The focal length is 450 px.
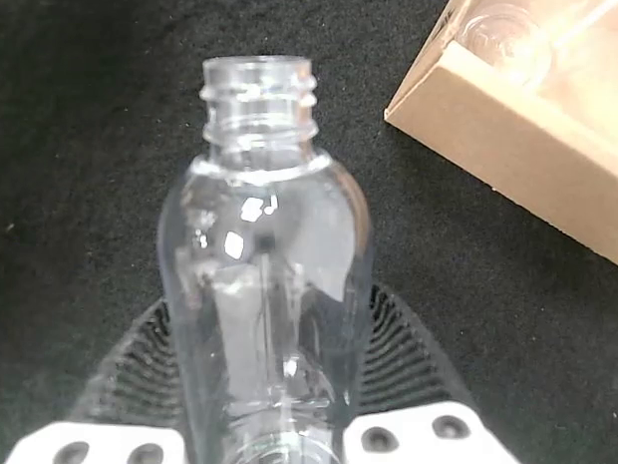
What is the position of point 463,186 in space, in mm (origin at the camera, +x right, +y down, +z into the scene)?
(61, -18, 180)

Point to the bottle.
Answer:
(262,212)

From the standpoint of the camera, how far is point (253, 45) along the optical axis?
17.0cm

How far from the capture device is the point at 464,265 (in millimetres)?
179

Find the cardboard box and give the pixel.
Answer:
(516, 141)

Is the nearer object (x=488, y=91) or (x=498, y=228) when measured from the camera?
(x=488, y=91)

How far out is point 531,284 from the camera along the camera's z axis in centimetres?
18.2

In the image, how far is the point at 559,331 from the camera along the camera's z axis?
0.182m

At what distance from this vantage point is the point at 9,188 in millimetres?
157

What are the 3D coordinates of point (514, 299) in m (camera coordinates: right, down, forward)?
(0.081, 0.027, 0.181)

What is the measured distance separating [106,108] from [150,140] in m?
0.019

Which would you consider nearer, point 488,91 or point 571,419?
point 488,91

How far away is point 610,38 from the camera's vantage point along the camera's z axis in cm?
18.9

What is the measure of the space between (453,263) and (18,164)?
0.537 feet

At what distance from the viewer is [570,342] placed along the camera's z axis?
182 mm

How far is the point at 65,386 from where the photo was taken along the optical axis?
0.513 feet

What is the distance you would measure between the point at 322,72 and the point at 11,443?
0.172 meters
